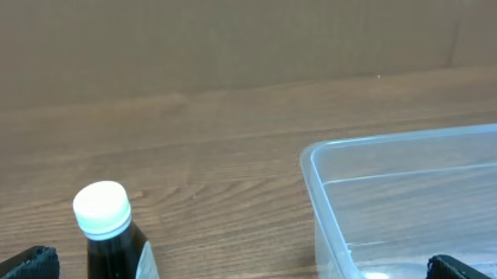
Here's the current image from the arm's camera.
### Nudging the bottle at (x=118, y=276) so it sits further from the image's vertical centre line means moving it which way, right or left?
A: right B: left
B

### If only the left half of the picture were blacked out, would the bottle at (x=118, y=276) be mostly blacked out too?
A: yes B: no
A

